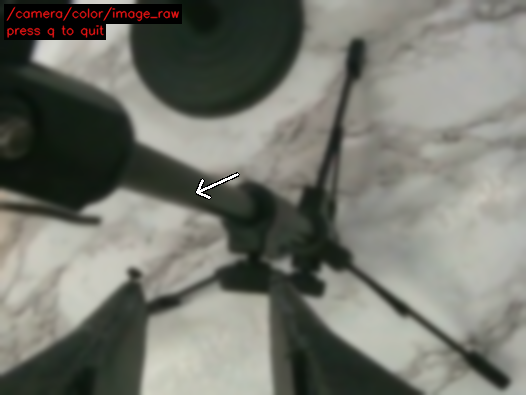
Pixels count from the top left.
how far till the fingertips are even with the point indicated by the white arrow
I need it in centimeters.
2.3 cm
